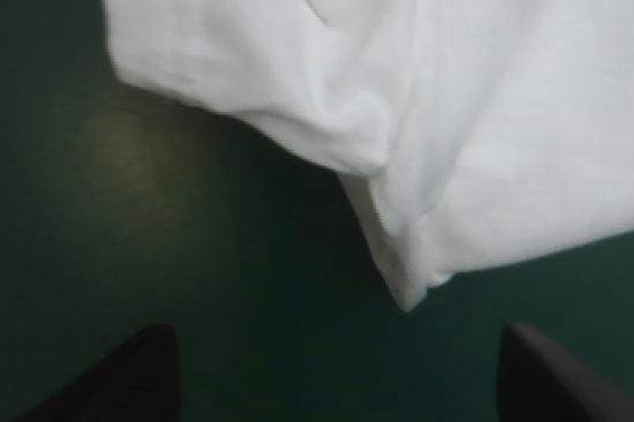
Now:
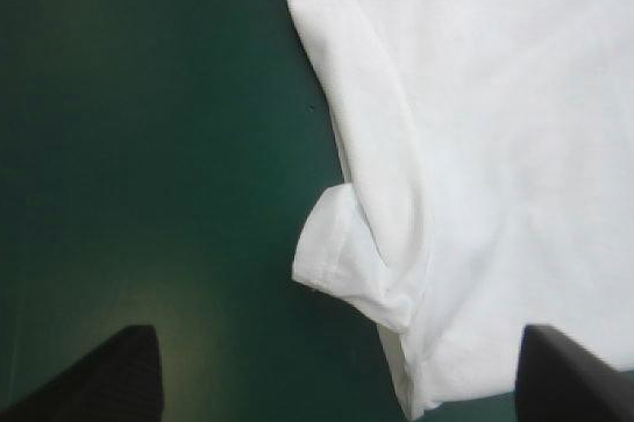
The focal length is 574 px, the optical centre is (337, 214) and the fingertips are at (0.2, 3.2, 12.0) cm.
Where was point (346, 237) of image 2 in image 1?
out of view
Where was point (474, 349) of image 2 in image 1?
[516, 176]
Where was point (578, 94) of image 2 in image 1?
out of view
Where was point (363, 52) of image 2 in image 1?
out of view
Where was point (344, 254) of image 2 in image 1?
[213, 7]
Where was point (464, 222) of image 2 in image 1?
out of view
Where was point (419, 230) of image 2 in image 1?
out of view
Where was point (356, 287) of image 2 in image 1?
[255, 88]
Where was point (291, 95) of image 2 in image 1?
out of view
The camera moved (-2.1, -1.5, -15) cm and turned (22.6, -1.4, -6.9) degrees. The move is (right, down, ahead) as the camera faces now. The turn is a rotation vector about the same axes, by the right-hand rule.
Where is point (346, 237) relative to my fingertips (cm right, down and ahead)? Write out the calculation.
Same point in image 1: out of view, so can't triangulate
Estimated depth ≈ 26.8 cm
Right of the camera = (x − centre x) × depth ÷ focal length = (346 − 337) × 26.8 ÷ 574 = 0.4 cm
Down from the camera = (y − centre y) × depth ÷ focal length = (237 − 214) × 26.8 ÷ 574 = 1.1 cm
From the fingertips = (right, down, depth) − fingertips = (0.4, 1.1, 26.8) − (0.2, 3.2, 12.0) = (0.2, -2.1, 14.8) cm
Between the fingers? no
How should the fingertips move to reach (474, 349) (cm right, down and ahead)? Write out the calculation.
Same point in image 1: (516, 176)
Lens distortion: small
Corrected for the turn = (516, 176) rotated by (-22.6, 1.4, 6.9) degrees = (532, 435)
Parallax in y = 435 − 349 = 86 px
Pixels from centre = 435 − 214 = 221 px
Depth = (focal length × move down − pixels from centre × move ahead) ÷ parallax = (574 × (-1.5) − 221 × (-15)) ÷ 86 = (-861 − (-3315)) ÷ 86 = 2454 ÷ 86 = 28.5 cm
Right of the camera = (x − centre x) × depth ÷ focal length = (474 − 337) × 28.5 ÷ 574 = 6.8 cm
Down from the camera = (y − centre y) × depth ÷ focal length = (349 − 214) × 28.5 ÷ 574 = 6.7 cm
From the fingertips = (right, down, depth) − fingertips = (6.8, 6.7, 28.5) − (0.2, 3.2, 12.0) = (6.6, 3.5, 16.5) cm
Between the fingers? no
